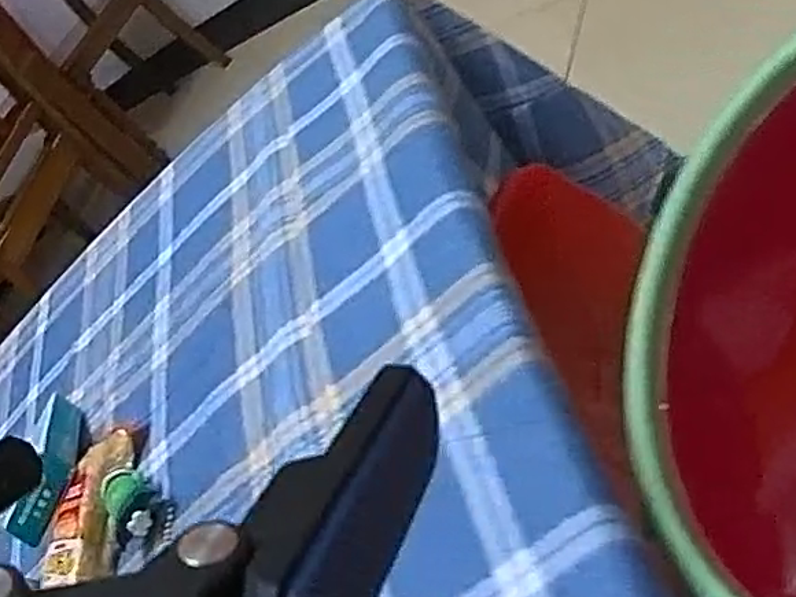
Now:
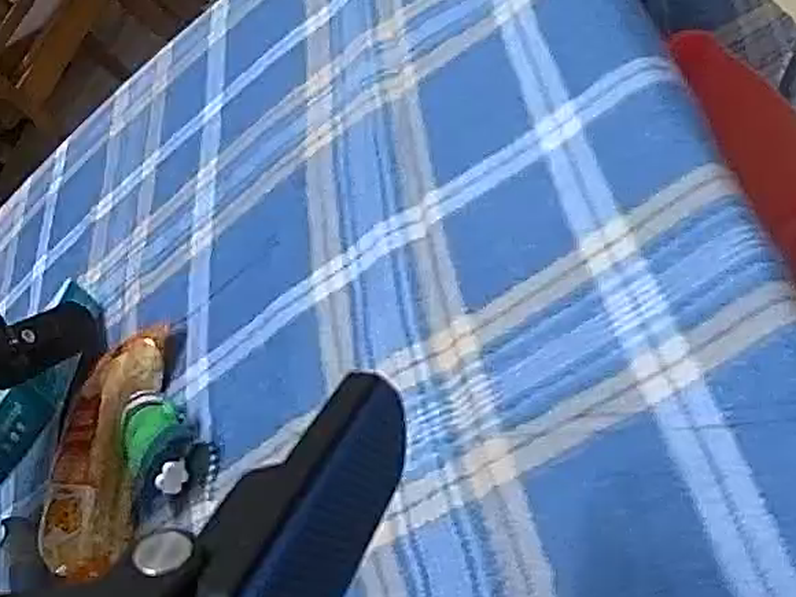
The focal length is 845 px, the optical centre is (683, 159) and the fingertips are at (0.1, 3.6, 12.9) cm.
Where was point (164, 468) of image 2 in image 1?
[133, 517]
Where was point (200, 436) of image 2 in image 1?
[162, 496]
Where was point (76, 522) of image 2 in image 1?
[68, 567]
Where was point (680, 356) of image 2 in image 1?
[457, 392]
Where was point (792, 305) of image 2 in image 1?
[527, 351]
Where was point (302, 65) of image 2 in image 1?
[229, 217]
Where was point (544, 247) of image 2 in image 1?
[382, 332]
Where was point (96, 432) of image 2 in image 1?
[84, 500]
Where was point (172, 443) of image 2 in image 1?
[139, 501]
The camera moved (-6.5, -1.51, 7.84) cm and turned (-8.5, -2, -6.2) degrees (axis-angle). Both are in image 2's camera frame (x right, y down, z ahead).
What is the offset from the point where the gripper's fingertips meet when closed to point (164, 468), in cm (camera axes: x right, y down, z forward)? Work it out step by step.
In image 1: (133, 517)
Lens distortion: too large to triangulate
Depth by eye ≈ 20.7 cm
Right of the camera ≈ -15.7 cm
Down from the camera ≈ 9.3 cm
From the fingertips = (right, down, depth) - fingertips = (-15.7, 9.3, 20.7) - (0.1, 3.6, 12.9) = (-15.8, 5.7, 7.8) cm
Between the fingers? no
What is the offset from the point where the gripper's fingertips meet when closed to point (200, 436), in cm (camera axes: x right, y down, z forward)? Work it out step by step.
In image 1: (162, 496)
Lens distortion: too large to triangulate
Depth by eye ≈ 22.6 cm
Right of the camera ≈ -15.4 cm
Down from the camera ≈ 8.8 cm
From the fingertips = (right, down, depth) - fingertips = (-15.4, 8.8, 22.6) - (0.1, 3.6, 12.9) = (-15.5, 5.2, 9.7) cm
Between the fingers? no
